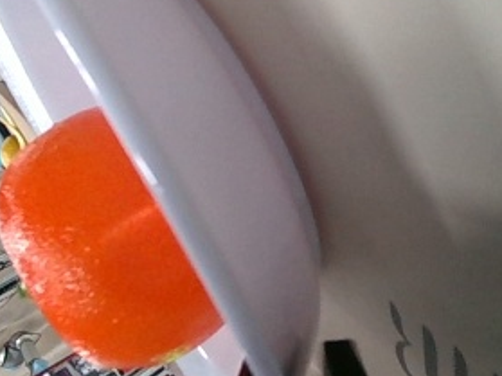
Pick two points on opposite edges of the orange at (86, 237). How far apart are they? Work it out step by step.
Actual size ≈ 6.5 cm
Endpoints: (30, 144), (161, 362)
Size in pixels = √((161 - 30)² + (362 - 144)²) = 254 px
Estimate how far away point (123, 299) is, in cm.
16.3
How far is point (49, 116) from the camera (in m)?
0.238
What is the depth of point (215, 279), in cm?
10.6
